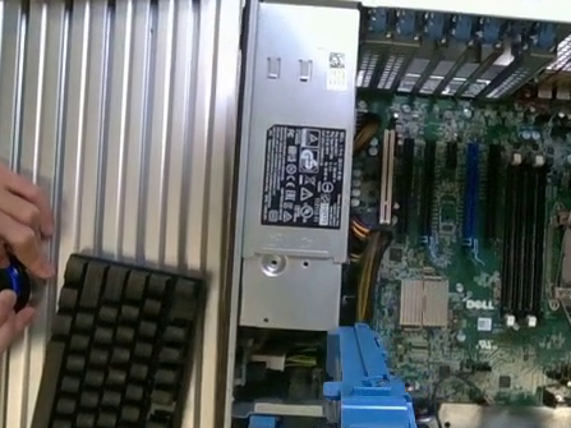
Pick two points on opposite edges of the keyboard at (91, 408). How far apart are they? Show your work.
Physical size ≈ 11.9 cm
Endpoints: (41, 397), (172, 427)
Apparent size = sqrt((172 - 41)^2 + (427 - 397)^2) = 134 px
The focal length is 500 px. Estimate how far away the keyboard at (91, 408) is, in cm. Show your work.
Depth = focal length * physical size / apparent size = 500 * 11.9 / 134 = 44.4 cm
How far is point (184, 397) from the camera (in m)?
0.476
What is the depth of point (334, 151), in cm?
32.2
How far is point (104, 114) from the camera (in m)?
0.487
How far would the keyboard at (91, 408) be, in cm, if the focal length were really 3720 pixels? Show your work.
Depth = focal length * physical size / apparent size = 3720 * 11.9 / 134 = 330.4 cm
